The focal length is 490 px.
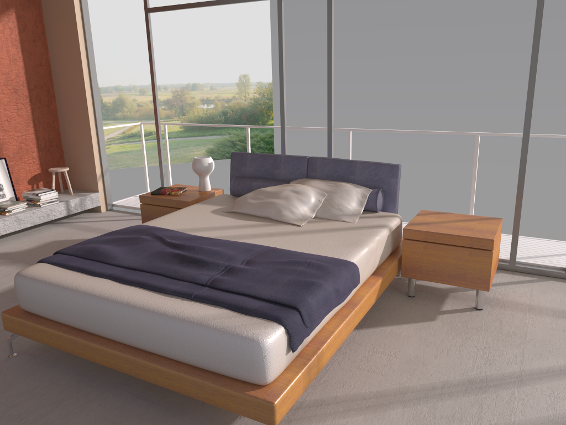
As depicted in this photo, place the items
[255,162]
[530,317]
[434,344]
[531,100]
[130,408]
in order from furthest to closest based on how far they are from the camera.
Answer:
[255,162]
[531,100]
[530,317]
[434,344]
[130,408]

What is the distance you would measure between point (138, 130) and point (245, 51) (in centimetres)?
634

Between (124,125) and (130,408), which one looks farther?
(124,125)

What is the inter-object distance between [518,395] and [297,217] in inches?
75.3

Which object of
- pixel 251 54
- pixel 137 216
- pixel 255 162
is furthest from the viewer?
pixel 251 54

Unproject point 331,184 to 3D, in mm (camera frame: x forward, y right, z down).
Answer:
(4125, 407, -240)

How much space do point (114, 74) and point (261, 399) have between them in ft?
71.7

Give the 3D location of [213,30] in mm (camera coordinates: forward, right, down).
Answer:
(22679, -3210, -8427)

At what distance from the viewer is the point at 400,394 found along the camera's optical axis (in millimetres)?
2651

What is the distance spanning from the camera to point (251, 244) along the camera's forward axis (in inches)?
130

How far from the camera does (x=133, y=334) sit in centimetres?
253

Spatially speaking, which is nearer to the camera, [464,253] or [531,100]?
[464,253]

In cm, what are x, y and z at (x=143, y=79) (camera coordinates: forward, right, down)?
(2208, -629, -596)

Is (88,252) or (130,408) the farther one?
(88,252)

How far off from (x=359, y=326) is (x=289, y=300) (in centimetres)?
110

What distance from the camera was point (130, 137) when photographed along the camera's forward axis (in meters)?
22.5

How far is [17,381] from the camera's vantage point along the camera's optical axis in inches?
113

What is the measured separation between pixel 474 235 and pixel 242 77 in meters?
21.6

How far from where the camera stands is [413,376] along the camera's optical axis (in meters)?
2.81

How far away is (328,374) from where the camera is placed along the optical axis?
2.85m

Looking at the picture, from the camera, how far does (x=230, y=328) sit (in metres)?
2.27

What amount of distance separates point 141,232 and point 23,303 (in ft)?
2.97

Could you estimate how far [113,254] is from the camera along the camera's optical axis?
10.2 feet
